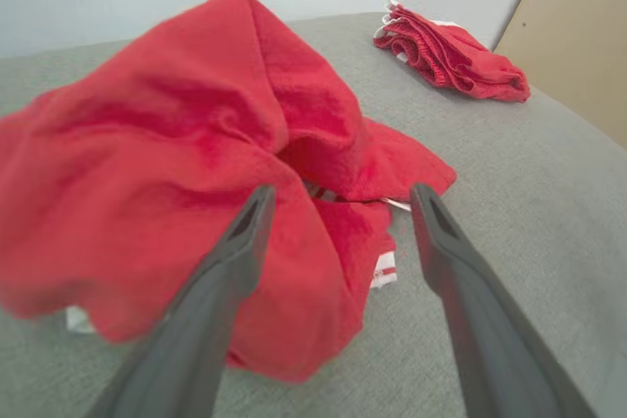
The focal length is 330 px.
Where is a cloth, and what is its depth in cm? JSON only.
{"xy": [431, 44], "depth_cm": 36.0}
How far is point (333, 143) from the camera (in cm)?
16.1
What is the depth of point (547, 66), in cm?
115.3
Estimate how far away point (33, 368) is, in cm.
12.3
